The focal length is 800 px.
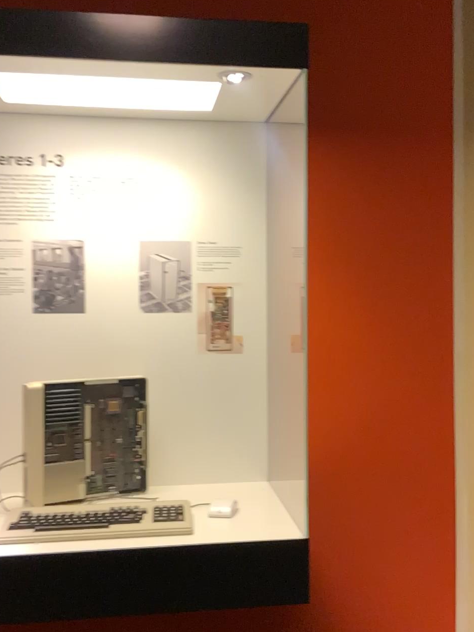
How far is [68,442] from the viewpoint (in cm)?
191

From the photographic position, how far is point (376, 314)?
8.15ft

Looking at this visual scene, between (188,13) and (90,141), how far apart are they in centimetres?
79

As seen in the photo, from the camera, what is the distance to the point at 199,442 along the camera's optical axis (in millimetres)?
1828

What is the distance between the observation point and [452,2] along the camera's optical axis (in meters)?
2.50

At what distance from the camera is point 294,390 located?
2359 millimetres

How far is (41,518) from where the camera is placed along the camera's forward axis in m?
1.97

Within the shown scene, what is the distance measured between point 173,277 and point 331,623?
1.31 metres

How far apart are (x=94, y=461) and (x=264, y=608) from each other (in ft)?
2.80

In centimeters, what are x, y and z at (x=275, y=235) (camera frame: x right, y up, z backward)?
(9, 18, -183)

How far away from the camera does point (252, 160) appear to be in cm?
184

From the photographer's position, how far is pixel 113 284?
1.79 meters

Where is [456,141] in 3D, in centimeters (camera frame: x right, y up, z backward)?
(69, 55, -250)

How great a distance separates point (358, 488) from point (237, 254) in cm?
101

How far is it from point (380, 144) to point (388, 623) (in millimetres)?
1493

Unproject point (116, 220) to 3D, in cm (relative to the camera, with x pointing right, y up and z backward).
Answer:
(-27, 21, -180)

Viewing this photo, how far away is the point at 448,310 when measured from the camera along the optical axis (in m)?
2.51

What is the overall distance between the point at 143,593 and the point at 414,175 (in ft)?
4.84
